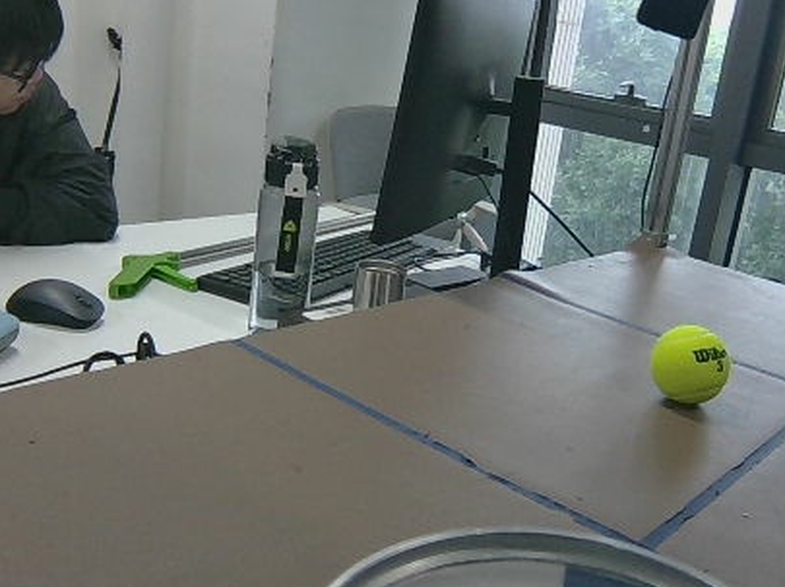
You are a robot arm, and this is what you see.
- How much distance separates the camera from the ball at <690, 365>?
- It's roughly 29.8 inches from the lens.
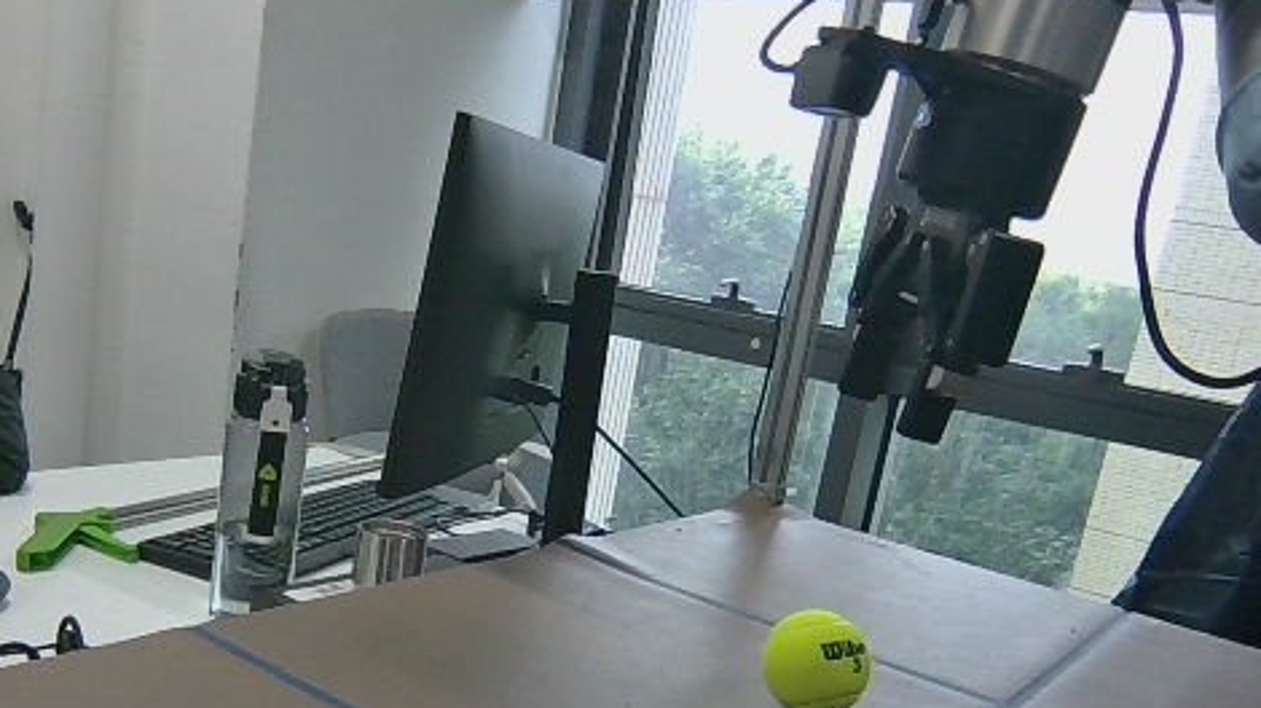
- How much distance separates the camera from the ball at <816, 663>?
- It's roughly 30.2 inches from the lens.
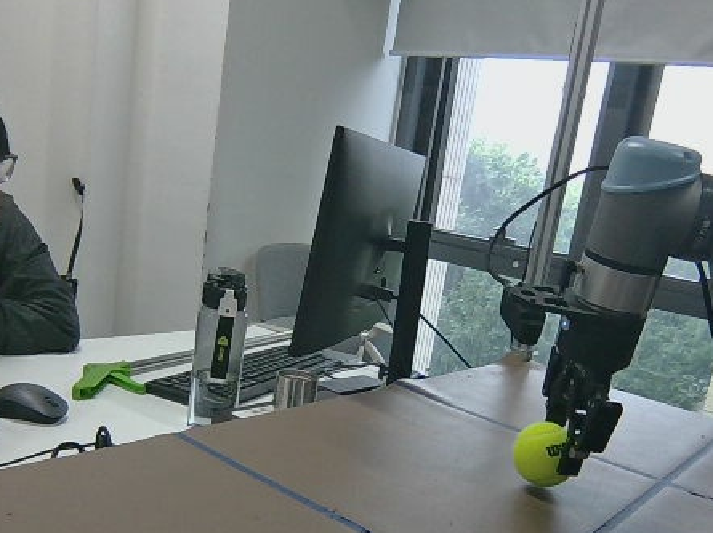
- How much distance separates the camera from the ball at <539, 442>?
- It's roughly 30.4 inches from the lens.
